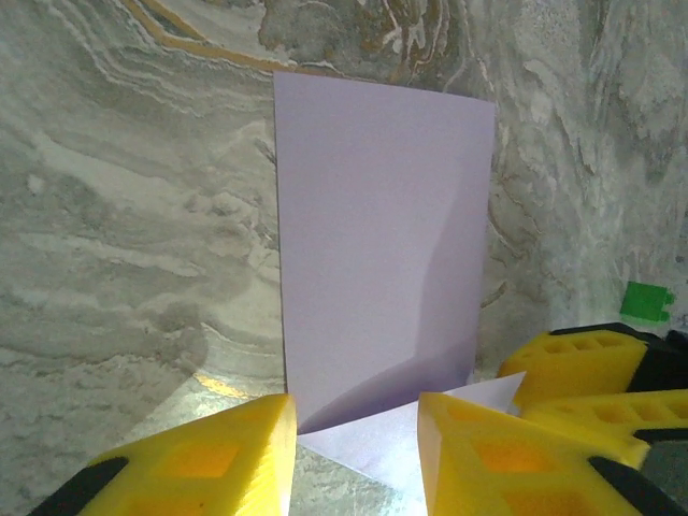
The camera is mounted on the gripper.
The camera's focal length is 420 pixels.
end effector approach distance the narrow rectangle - 57 mm.
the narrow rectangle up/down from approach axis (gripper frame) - Up: 23 mm.
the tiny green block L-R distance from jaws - Right: 254 mm.
